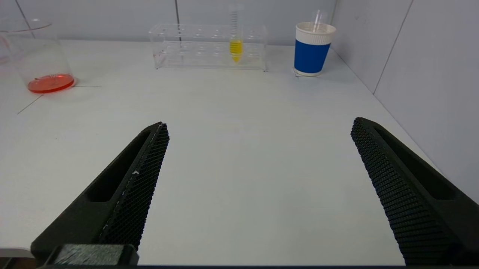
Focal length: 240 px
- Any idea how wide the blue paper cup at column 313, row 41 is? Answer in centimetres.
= 6.3
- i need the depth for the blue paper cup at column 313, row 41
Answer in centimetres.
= 45.3
